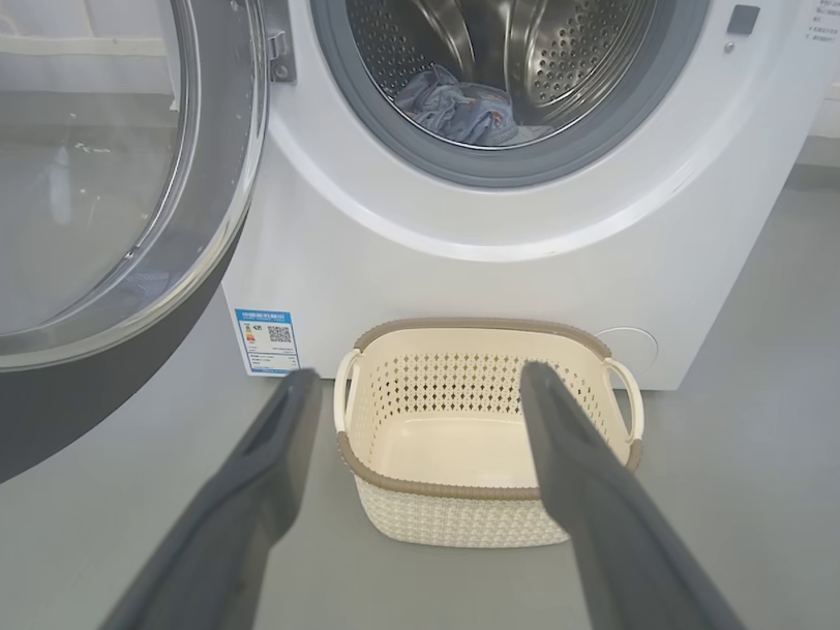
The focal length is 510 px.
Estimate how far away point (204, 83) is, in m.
0.313
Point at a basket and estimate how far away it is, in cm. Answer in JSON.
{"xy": [427, 407], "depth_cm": 61.9}
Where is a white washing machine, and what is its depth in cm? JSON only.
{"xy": [657, 36], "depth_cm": 42.4}
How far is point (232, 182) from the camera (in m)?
0.292
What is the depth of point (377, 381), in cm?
57.0
